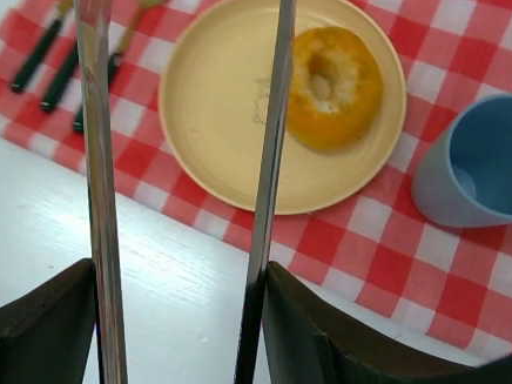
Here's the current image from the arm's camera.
**If this photo were rotated 90 degrees clockwise, would the red checked cloth at (420, 274) end up nearer the top or bottom?
A: bottom
B: top**
A: bottom

**Which way should the blue cup be pushed to move it toward the nearest side edge of the photo, right or left?
A: left
B: right**
B: right

**Would shoving the blue cup leftward bring it closer to the middle of the picture?
A: no
B: yes**
B: yes

